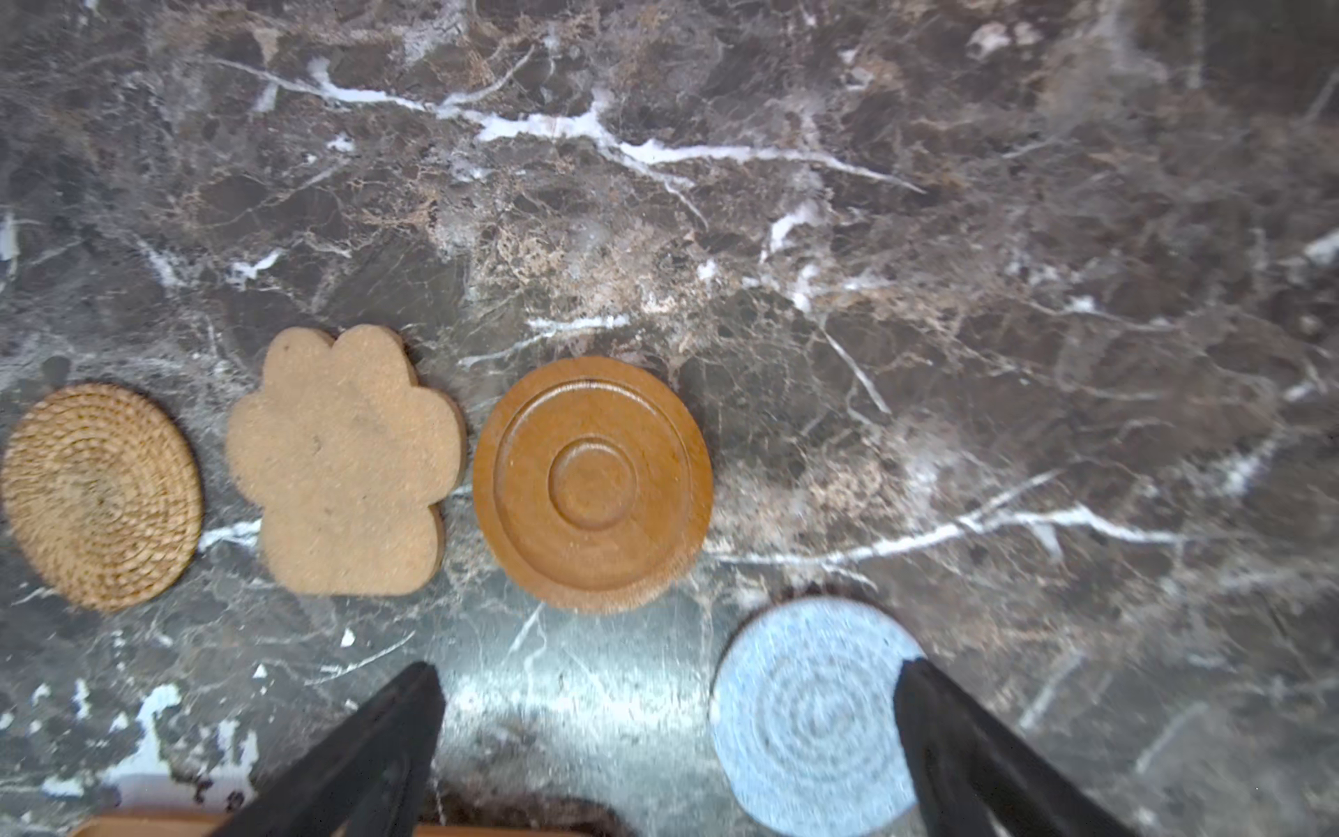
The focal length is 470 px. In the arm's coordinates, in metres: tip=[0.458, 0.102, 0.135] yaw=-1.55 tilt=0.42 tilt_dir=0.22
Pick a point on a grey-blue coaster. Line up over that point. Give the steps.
Grey-blue coaster: pixel (806, 739)
Spot straight below the gripper: (683, 526)
Offset right in the image ≈ 0.056 m
Offset up in the image ≈ -0.093 m
Image right, in the arm's axes = (cos(yaw), sin(yaw)) = (cos(-1.55), sin(-1.55)) = (0.021, -1.000)
Image up, in the arm's axes = (-sin(yaw), cos(yaw)) = (1.000, 0.021)
Move = offset right × image right + offset up × image up = 0.056 × (0.021, -1.000) + (-0.093) × (1.000, 0.021) = (-0.092, -0.058) m
Target = tip + move = (0.458, 0.102) + (-0.092, -0.058) = (0.366, 0.044) m
Length of the move = √((-0.092)² + (-0.058)²) = 0.109 m
Lined up to begin with (within 0.02 m)? 0.109 ≥ 0.02, so no
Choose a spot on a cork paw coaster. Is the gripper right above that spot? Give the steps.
Cork paw coaster: pixel (346, 443)
Spot straight below the gripper: (683, 526)
Offset right in the image ≈ -0.158 m
Offset up in the image ≈ 0.034 m
Image right, in the arm's axes = (cos(yaw), sin(yaw)) = (cos(-1.55), sin(-1.55)) = (0.021, -1.000)
Image up, in the arm's axes = (-sin(yaw), cos(yaw)) = (1.000, 0.021)
Move = offset right × image right + offset up × image up = -0.158 × (0.021, -1.000) + 0.034 × (1.000, 0.021) = (0.031, 0.159) m
Target = tip + move = (0.458, 0.102) + (0.031, 0.159) = (0.489, 0.261) m
Length of the move = √(0.031² + 0.159²) = 0.162 m
Lined up (within 0.02 m)? 0.162 ≥ 0.02, so no
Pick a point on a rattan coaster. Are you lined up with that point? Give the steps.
Rattan coaster: pixel (127, 521)
Spot straight below the gripper: (683, 526)
Offset right in the image ≈ -0.279 m
Offset up in the image ≈ -0.003 m
Image right, in the arm's axes = (cos(yaw), sin(yaw)) = (cos(-1.55), sin(-1.55)) = (0.021, -1.000)
Image up, in the arm's axes = (-sin(yaw), cos(yaw)) = (1.000, 0.021)
Move = offset right × image right + offset up × image up = -0.279 × (0.021, -1.000) + (-0.003) × (1.000, 0.021) = (-0.009, 0.279) m
Target = tip + move = (0.458, 0.102) + (-0.009, 0.279) = (0.449, 0.381) m
Length of the move = √((-0.009)² + 0.279²) = 0.279 m
Lined up (within 0.02 m)? 0.279 ≥ 0.02, so no
